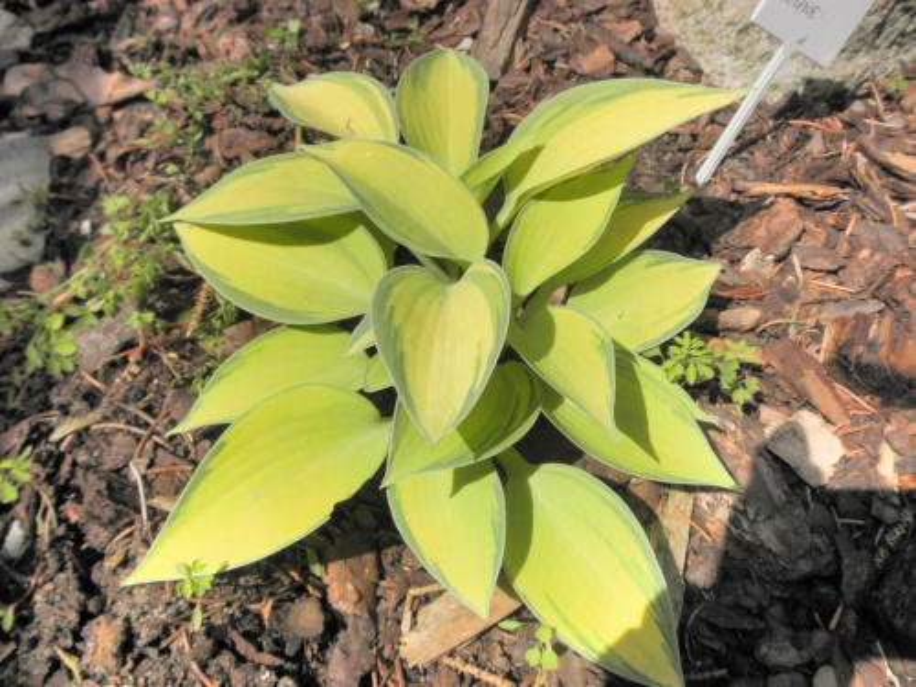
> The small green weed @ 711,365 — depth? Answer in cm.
Around 48.3 cm.
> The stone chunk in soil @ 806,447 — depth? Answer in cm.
Around 47.1 cm.
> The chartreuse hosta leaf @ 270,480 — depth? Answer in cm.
Around 41.3 cm.
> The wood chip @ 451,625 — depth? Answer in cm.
Around 44.6 cm.
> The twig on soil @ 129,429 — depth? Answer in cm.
Around 48.7 cm.
